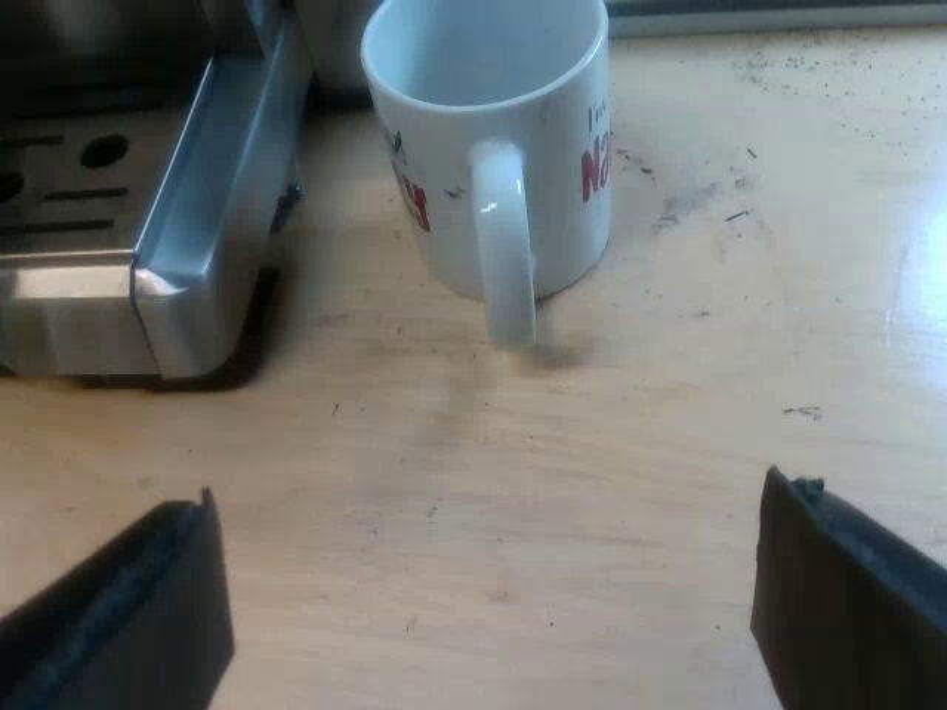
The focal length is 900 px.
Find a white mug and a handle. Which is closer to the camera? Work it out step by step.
White mug: at (491, 88), depth: about 34.9 cm
Handle: at (497, 193), depth: about 27.0 cm
Compare the depths: 27.0 < 34.9
Closer: handle
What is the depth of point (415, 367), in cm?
33.9
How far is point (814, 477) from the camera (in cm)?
29.1
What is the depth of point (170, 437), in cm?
33.5
